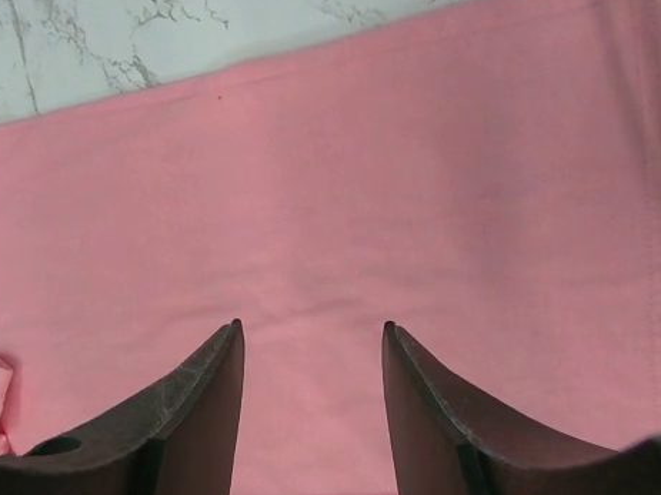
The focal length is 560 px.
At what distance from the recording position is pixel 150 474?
0.067 m

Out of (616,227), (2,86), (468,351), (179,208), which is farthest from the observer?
(2,86)

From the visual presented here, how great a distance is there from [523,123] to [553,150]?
1.6 centimetres

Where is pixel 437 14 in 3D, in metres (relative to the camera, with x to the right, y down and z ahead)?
(0.044, -0.096, 0.234)

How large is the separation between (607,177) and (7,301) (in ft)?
1.080

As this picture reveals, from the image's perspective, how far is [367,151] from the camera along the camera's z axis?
0.816 feet

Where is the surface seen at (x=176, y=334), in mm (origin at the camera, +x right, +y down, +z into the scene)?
(-81, 46, 292)

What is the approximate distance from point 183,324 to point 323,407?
8.5cm

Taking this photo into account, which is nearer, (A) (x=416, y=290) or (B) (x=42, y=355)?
(A) (x=416, y=290)

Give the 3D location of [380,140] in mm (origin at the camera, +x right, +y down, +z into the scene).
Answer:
(22, -47, 246)

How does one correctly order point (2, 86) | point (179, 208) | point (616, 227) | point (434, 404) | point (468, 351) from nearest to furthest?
point (434, 404) → point (616, 227) → point (468, 351) → point (179, 208) → point (2, 86)

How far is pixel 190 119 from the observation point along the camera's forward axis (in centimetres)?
27.7

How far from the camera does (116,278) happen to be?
0.991ft

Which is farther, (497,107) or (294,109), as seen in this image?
(294,109)

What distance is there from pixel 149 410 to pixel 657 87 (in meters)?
0.211

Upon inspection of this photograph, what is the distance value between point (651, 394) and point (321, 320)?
0.458 ft

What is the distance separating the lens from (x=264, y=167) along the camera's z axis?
0.873 ft

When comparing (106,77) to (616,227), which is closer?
(616,227)

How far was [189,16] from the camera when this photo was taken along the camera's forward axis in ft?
0.895

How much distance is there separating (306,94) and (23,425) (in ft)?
0.877

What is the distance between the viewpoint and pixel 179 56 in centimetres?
27.7

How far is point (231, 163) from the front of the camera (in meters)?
0.272

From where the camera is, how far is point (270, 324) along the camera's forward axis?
0.273 m
